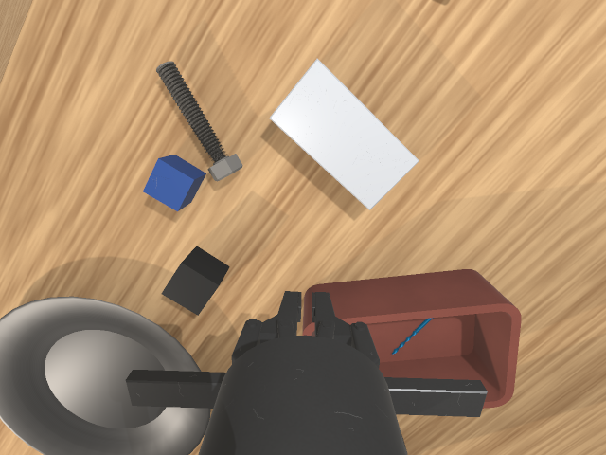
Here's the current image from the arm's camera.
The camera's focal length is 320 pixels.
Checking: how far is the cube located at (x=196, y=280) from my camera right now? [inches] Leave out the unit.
10.9
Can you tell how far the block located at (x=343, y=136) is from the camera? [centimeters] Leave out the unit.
24.2
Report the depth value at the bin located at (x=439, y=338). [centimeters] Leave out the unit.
33.1
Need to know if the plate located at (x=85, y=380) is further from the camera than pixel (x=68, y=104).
yes
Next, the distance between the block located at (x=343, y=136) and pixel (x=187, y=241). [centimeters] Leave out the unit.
17.7
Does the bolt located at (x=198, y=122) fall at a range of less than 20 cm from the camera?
no
